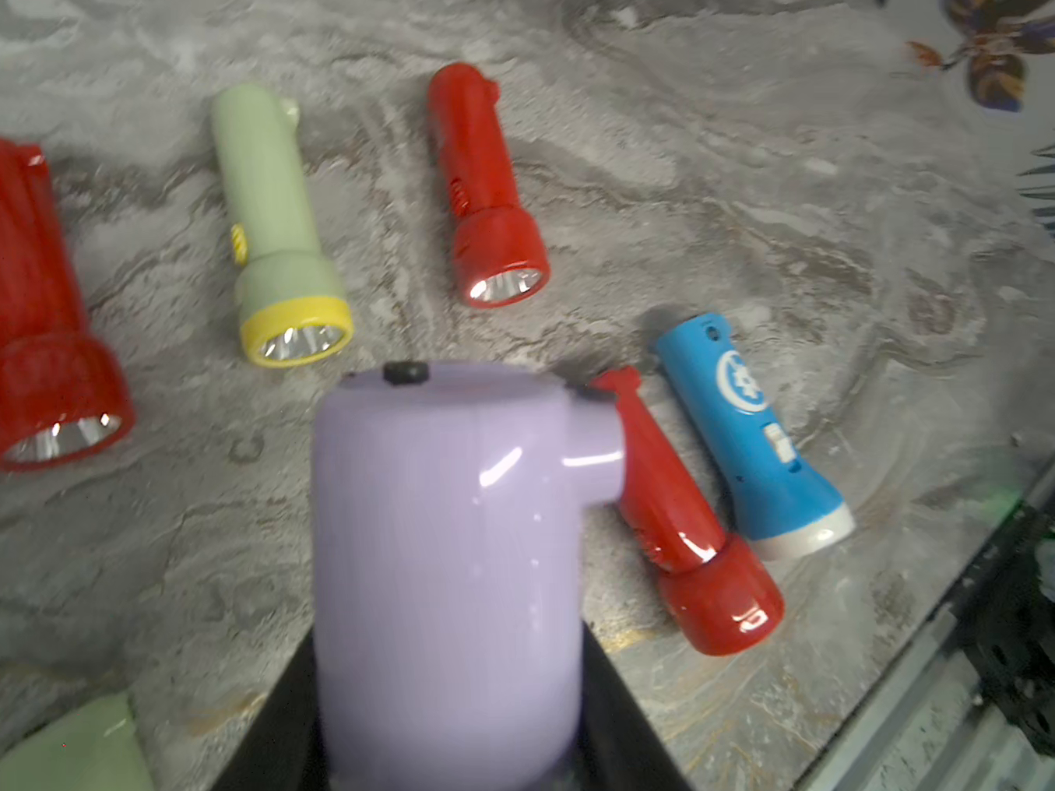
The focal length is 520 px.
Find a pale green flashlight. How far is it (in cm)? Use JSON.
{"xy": [290, 294], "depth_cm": 20.6}
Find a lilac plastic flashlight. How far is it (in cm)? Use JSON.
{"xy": [462, 457], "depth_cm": 6.2}
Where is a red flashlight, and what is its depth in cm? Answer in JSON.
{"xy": [47, 388], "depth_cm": 17.8}
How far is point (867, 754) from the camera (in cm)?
25.9
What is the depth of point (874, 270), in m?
0.371
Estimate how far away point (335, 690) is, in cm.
6.7
